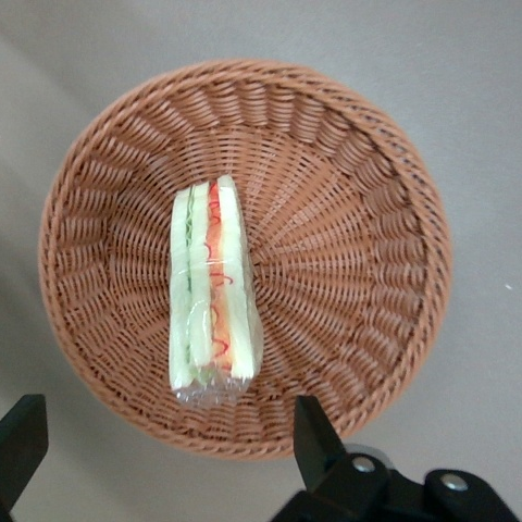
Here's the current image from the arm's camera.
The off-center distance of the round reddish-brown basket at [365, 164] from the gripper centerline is 12.5 cm to the right.
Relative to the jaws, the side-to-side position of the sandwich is 1.7 cm to the right.
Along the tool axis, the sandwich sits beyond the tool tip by 11.1 cm.
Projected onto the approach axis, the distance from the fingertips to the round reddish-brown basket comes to 14.8 cm.
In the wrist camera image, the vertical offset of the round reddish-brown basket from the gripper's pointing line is 10.0 cm up.
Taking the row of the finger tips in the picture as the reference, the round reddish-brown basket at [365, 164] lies above it.
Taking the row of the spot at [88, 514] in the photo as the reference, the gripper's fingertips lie above it.
